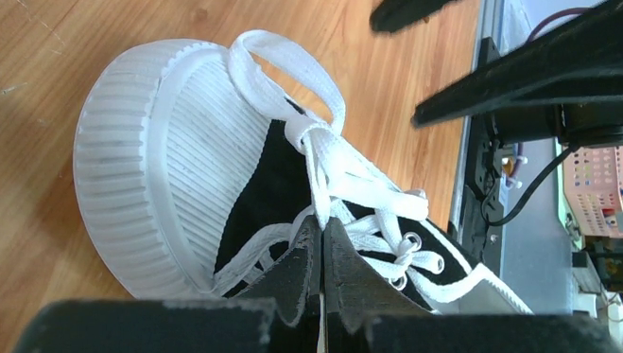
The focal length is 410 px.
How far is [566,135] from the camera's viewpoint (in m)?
0.378

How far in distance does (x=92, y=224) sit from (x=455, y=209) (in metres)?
0.315

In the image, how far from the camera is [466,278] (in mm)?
180

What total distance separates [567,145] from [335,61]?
27.1 centimetres

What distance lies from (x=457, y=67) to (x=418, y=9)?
32.2 cm

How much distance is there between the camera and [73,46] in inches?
5.52

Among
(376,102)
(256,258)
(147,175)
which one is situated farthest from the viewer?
(376,102)

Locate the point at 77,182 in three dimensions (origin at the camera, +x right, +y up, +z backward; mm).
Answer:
(-67, -2, -119)

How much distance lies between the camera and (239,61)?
5.17 inches

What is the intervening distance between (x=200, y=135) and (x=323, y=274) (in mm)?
58

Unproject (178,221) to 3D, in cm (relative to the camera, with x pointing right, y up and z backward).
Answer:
(-3.8, -1.3, -11.9)

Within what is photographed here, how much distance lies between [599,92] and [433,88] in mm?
245

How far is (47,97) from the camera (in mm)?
133

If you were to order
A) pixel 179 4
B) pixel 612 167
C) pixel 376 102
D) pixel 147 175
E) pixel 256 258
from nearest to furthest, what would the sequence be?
pixel 147 175
pixel 256 258
pixel 179 4
pixel 376 102
pixel 612 167

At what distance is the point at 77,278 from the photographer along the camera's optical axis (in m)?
0.134

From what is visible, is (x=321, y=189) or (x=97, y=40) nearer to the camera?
(x=321, y=189)

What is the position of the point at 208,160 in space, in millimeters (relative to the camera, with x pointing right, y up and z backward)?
(-31, 5, -126)

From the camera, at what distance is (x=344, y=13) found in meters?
0.263

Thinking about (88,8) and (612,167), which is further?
(612,167)

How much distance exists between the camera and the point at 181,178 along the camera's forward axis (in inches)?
4.72

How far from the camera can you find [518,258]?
0.487m

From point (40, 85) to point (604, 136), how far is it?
412mm
